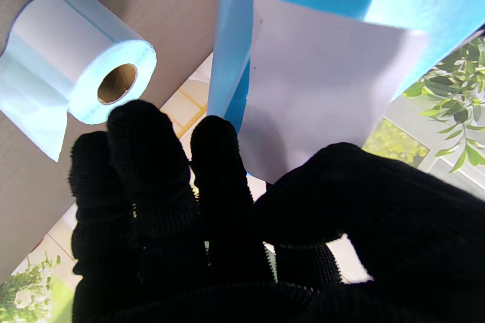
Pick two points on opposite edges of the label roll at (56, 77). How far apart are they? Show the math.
Actual span ≈ 11.4 cm
Edges: (12, 122), (116, 17)
Apparent span = √((116 − 12)² + (122 − 17)²) = 148 px
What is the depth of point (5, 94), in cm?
17.9
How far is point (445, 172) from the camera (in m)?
0.392
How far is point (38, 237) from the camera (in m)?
0.440
